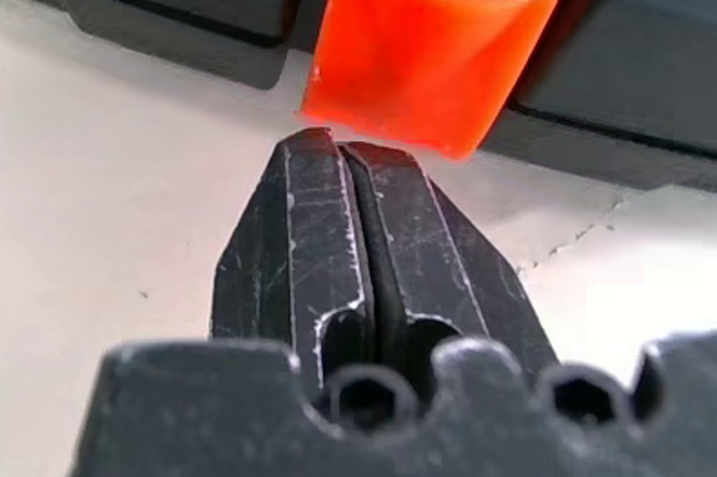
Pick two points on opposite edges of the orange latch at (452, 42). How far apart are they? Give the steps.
Real size: about 2.7 cm
Opposite edges: (325, 8), (527, 62)
Size in the image = sqrt((527 - 325)^2 + (62 - 8)^2) = 209 px
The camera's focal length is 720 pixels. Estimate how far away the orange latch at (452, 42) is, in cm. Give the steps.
Distance = focal length * real size / size in the image = 720 * 2.7 / 209 = 9.3 cm
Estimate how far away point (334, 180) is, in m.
0.079
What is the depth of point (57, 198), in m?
0.128
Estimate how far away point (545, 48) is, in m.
0.096
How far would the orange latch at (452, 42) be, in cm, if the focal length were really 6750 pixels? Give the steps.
Distance = focal length * real size / size in the image = 6750 * 2.7 / 209 = 87.2 cm
